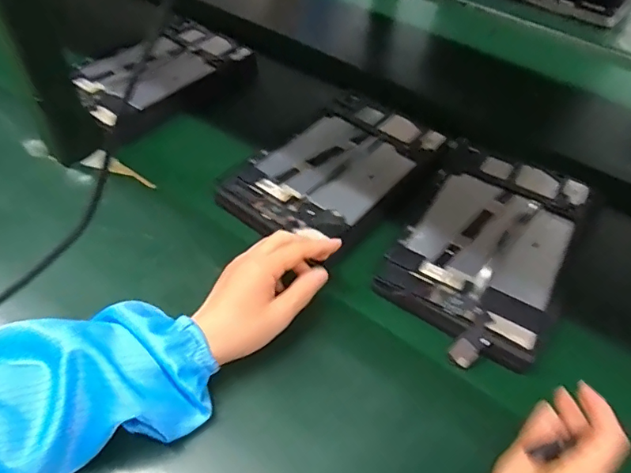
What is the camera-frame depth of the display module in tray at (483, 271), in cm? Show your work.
Opposite edges: (555, 171), (459, 367)
Real span parallel to the image plane ≈ 21.5 cm
Apparent span = √((555 − 459)² + (367 − 171)²) = 218 px
Focal length ≈ 510 px
Depth = focal length × real span / apparent span = 510 × 21.5 / 218 = 50.3 cm
